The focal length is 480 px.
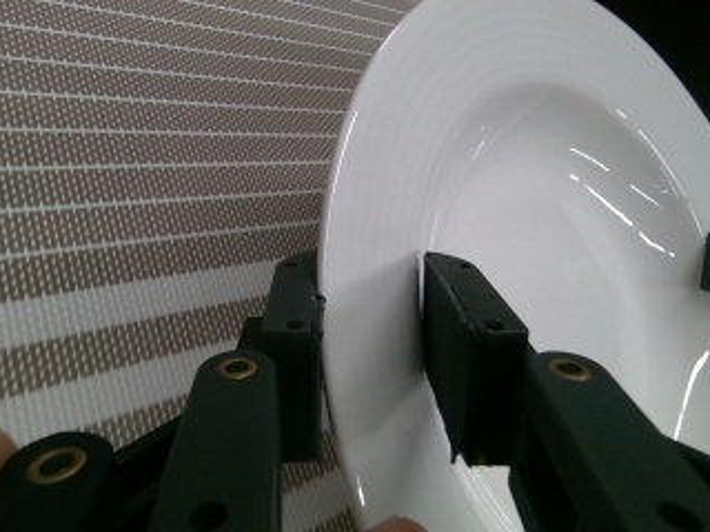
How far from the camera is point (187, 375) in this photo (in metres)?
0.131

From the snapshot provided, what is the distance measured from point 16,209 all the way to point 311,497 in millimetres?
113

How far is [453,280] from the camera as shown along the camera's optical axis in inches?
3.48

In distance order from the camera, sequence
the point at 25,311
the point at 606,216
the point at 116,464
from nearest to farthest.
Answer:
the point at 116,464, the point at 25,311, the point at 606,216

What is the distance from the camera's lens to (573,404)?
0.207 feet

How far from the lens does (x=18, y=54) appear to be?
0.457ft

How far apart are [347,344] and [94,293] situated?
7.8cm

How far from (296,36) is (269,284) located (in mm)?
128

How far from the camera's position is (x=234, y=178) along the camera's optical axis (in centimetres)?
16.7

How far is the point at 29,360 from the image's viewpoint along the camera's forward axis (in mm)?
111

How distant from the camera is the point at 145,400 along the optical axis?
0.122 metres

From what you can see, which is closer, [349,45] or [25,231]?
[25,231]

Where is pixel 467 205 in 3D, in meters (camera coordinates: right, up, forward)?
(0.034, 0.019, 0.149)

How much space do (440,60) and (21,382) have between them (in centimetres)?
12.4

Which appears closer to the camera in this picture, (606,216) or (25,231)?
(25,231)

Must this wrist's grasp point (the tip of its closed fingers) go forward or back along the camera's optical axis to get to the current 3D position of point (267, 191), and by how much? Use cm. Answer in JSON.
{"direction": "forward", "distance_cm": 5.9}

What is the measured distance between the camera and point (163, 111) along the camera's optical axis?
0.161 m

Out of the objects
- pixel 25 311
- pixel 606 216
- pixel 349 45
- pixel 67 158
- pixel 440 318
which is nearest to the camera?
pixel 440 318

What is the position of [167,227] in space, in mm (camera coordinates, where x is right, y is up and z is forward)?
(-58, 12, 145)

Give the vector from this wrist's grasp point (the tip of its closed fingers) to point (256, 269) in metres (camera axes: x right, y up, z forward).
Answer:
(-0.036, 0.006, 0.043)

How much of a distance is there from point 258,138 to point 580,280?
0.130 metres

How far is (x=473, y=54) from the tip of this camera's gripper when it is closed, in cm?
6.7

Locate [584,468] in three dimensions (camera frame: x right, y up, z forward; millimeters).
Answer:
(25, -22, 54)

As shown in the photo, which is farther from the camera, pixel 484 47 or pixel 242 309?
pixel 242 309

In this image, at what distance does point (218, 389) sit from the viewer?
2.53 inches

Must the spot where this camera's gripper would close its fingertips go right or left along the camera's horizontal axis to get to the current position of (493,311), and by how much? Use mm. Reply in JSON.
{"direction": "right", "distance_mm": 18}

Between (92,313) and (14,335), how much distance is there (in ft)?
0.059
